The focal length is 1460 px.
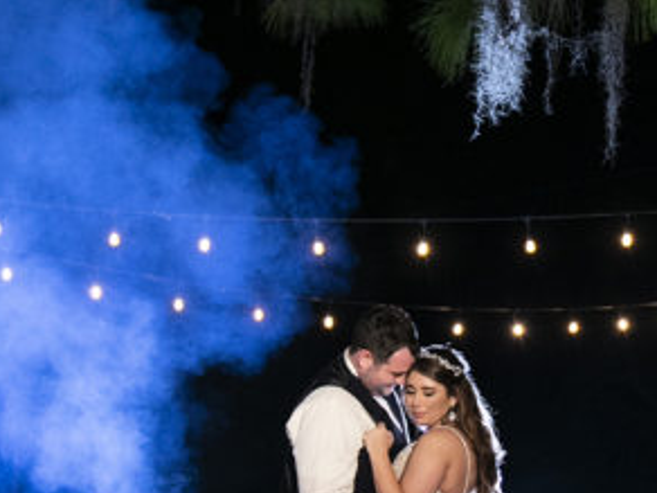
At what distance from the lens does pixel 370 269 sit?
66.6 feet

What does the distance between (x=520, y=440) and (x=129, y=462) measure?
23.8ft

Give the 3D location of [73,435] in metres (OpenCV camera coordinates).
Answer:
(-2.37, 1.76, 13.81)

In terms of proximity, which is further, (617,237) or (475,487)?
(617,237)

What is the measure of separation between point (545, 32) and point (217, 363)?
40.5 feet

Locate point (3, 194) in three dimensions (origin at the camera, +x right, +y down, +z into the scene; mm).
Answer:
(-2568, -412, 11692)

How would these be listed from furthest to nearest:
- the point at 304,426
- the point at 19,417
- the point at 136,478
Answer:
the point at 136,478 → the point at 19,417 → the point at 304,426

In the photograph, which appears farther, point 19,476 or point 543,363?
point 543,363

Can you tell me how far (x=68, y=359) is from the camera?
1296cm

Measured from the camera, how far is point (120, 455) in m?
14.9

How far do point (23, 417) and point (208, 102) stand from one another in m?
4.12

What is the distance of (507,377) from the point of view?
2126 centimetres

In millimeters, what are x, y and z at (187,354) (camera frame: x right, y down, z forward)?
(-1761, 1354, 18514)

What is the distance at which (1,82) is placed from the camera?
33.7 feet

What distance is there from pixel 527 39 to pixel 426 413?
350cm

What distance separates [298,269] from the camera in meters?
17.5

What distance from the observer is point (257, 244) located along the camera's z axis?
16.6 m

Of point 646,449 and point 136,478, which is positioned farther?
point 646,449

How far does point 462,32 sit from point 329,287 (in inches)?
442

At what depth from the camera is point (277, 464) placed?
20.5m

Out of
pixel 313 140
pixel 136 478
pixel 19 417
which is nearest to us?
pixel 19 417

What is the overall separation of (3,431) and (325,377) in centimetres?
1027

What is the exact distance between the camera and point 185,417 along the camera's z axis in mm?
19706
